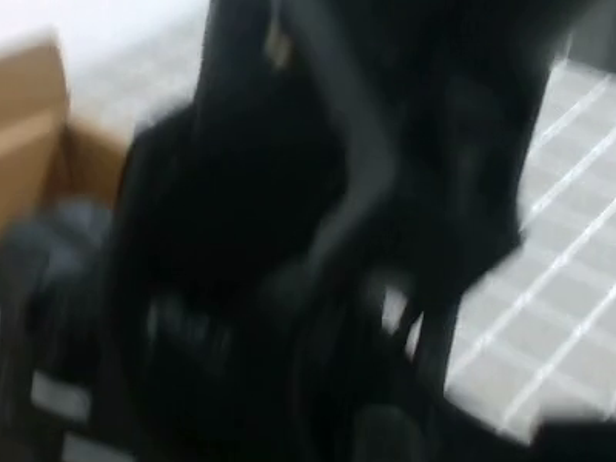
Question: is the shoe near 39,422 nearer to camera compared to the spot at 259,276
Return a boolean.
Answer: False

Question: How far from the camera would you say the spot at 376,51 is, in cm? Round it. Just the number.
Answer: 14

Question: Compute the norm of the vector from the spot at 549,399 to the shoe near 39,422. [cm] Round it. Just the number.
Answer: 38

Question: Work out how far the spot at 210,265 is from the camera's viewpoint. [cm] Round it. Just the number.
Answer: 18

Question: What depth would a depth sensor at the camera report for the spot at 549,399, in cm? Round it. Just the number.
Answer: 52

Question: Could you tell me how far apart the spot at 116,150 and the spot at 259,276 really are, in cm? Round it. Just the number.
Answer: 34

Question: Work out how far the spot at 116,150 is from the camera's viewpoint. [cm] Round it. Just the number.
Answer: 49

